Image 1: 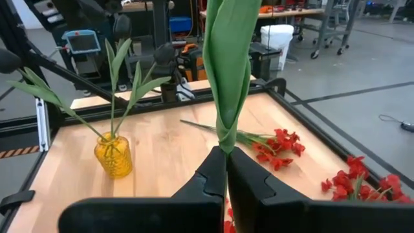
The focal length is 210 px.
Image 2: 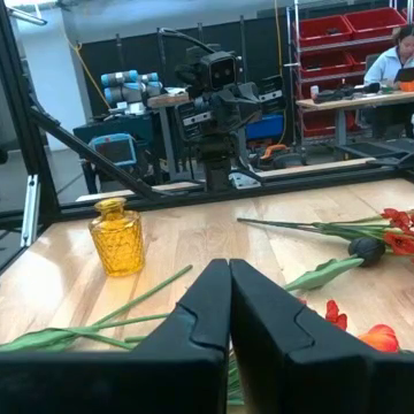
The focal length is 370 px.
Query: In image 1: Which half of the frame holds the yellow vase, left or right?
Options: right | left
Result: left
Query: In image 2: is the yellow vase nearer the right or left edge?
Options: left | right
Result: left
